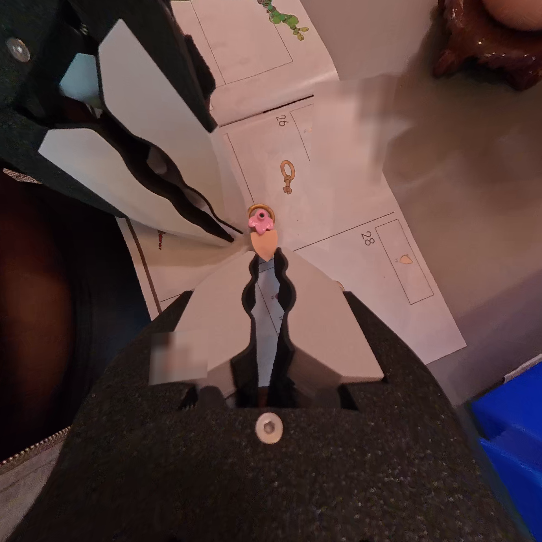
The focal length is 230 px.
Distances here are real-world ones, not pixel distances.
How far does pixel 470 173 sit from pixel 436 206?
1.40 inches

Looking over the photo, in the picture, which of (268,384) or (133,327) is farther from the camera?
(133,327)

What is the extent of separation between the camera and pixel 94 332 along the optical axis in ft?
0.588

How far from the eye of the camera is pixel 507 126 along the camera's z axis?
0.536 feet

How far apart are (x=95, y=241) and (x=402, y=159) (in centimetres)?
25.3

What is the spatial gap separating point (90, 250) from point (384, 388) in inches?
9.04

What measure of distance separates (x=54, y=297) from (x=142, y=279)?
0.240 ft

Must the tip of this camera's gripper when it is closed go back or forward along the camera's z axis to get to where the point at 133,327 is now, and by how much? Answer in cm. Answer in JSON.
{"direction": "forward", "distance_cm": 6.2}

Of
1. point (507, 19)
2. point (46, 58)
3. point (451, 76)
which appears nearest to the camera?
point (46, 58)

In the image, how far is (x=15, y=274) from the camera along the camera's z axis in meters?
0.145

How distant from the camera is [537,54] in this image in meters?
0.142

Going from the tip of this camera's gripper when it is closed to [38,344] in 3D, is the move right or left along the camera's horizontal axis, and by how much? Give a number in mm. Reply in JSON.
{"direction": "left", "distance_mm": 148}

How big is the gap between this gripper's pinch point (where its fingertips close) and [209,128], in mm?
73

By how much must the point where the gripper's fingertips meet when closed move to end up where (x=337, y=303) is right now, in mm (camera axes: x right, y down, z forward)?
(28, 23, -55)

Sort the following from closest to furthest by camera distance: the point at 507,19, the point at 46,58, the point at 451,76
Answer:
the point at 46,58, the point at 507,19, the point at 451,76

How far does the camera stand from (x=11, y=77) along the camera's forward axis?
8.0 cm

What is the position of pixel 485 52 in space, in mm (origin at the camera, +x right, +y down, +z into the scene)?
(137, -140, 145)

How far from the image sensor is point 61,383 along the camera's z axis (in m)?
0.159

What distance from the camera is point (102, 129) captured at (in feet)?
0.312

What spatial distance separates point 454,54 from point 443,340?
0.189m

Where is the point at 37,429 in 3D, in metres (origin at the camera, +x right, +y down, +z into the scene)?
(-0.149, 0.101, 0.145)

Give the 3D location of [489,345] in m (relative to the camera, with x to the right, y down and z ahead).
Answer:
(0.137, 0.046, 0.142)

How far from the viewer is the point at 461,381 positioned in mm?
139

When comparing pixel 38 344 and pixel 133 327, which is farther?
pixel 133 327

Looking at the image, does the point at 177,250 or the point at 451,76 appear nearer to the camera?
the point at 177,250

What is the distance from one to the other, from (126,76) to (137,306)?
0.180 metres

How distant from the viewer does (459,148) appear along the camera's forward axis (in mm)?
160
